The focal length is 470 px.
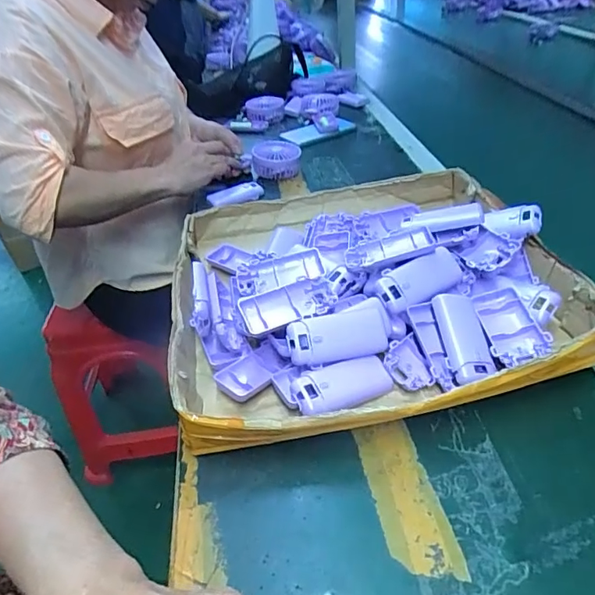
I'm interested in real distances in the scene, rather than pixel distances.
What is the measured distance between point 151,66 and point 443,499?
2.762 feet

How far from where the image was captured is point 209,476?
0.401m

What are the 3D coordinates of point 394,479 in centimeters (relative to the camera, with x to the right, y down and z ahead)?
(7.9, 14.8, 38.5)

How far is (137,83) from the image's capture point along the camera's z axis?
2.560 ft

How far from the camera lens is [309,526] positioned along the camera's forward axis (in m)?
0.362

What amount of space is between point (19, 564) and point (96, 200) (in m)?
0.553

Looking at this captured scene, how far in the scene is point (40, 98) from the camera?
0.626 m

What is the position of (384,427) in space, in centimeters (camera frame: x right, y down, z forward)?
(7.8, 11.6, 42.3)

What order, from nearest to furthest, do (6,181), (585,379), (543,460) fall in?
(543,460) → (585,379) → (6,181)

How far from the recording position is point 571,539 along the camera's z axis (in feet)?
1.111

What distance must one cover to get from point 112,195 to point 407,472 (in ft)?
1.895

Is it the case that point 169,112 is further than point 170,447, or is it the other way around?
point 170,447

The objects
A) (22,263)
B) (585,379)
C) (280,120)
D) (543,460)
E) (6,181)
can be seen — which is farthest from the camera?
(22,263)

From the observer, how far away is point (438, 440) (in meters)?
0.412

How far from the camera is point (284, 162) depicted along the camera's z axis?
0.861m

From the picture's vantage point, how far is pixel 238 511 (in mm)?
375

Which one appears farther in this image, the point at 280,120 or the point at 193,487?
the point at 280,120

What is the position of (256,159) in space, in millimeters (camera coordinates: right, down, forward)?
(-74, -250, 858)

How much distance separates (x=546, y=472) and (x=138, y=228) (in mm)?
759

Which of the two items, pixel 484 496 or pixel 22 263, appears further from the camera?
pixel 22 263

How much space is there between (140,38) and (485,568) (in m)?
0.944

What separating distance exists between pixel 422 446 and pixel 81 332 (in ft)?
2.821

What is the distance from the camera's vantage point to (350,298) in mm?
518
